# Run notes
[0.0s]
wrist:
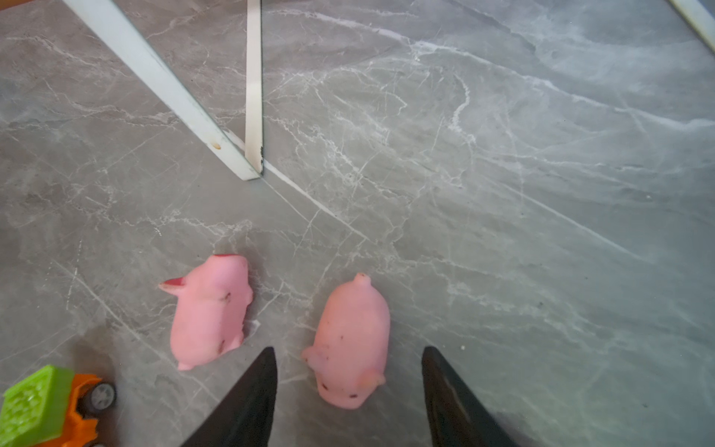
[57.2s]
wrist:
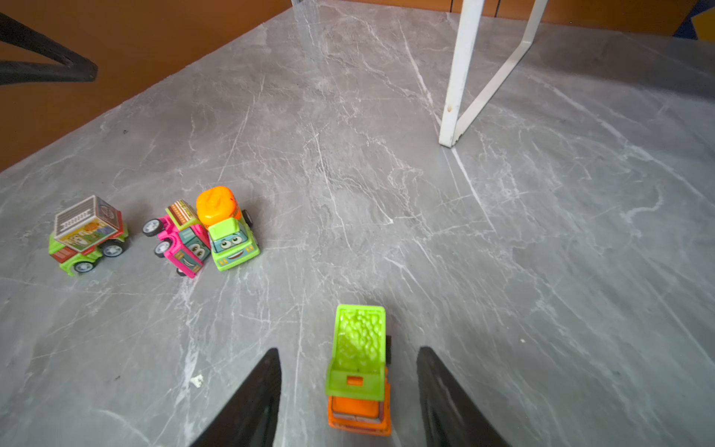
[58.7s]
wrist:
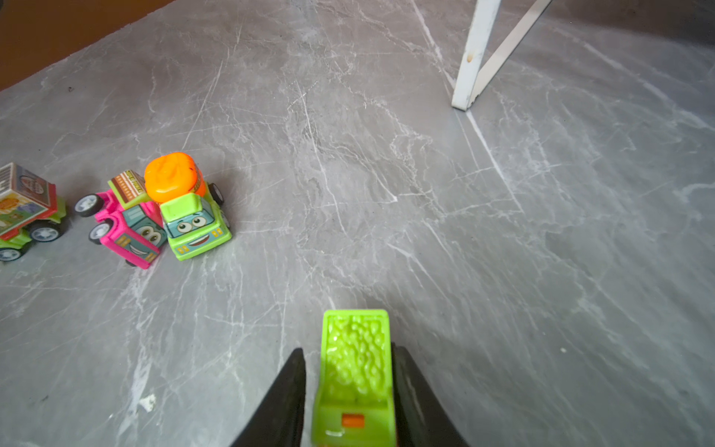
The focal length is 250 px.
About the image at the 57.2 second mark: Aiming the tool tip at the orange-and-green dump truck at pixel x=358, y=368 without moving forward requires 0.2 inches to the right and 0.8 inches down.
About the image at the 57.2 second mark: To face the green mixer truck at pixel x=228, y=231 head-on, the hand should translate 3.1 inches to the left and 0.1 inches up.
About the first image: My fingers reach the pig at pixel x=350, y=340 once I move 0.1 inches to the right, 0.1 inches up and 0.2 inches forward.
